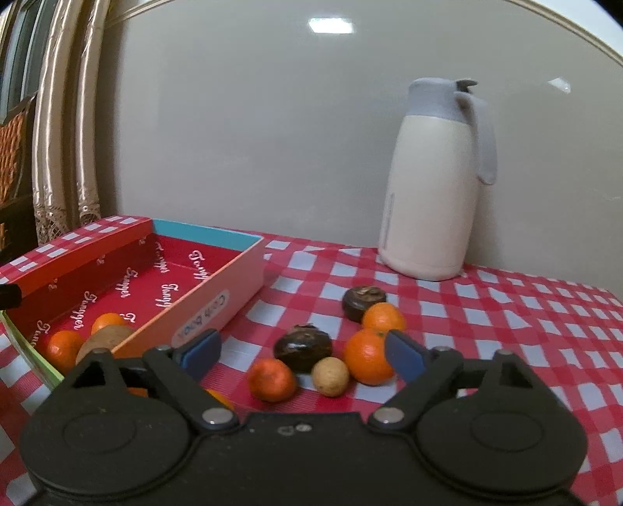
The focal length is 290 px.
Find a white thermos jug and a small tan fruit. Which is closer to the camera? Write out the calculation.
White thermos jug: at (432, 187), depth ~ 31.7 cm
Small tan fruit: at (331, 376), depth ~ 17.8 cm
Depths: 17.8 < 31.7
Closer: small tan fruit
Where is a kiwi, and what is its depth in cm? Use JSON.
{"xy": [103, 338], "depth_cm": 14.2}
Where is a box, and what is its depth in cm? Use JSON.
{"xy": [218, 295], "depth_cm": 22.7}
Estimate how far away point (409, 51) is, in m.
0.364
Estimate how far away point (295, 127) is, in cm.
46.4
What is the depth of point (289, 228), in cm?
53.4
